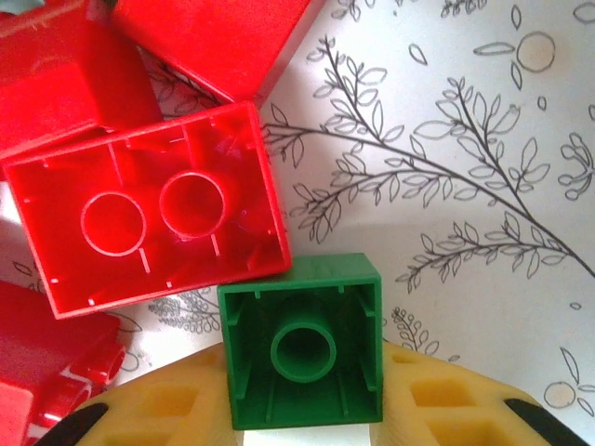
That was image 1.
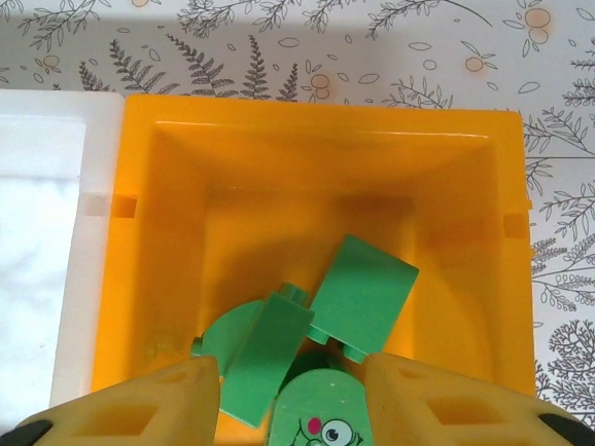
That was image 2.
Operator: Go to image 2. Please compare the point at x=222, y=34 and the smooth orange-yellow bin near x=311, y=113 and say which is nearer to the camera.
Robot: the smooth orange-yellow bin near x=311, y=113
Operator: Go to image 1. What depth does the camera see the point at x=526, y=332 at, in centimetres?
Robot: 9.5 centimeters
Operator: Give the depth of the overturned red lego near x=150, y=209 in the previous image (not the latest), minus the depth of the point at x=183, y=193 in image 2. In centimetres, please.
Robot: -8.1 centimeters
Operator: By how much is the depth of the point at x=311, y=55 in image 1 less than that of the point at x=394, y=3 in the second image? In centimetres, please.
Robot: 12.4 centimeters
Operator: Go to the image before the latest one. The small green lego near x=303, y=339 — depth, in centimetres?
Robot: 8.5 centimeters
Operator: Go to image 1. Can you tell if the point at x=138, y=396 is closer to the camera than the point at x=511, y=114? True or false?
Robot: true
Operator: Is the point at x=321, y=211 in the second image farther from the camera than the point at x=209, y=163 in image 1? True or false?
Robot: true
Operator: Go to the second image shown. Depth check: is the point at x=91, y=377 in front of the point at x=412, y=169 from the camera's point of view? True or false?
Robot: true
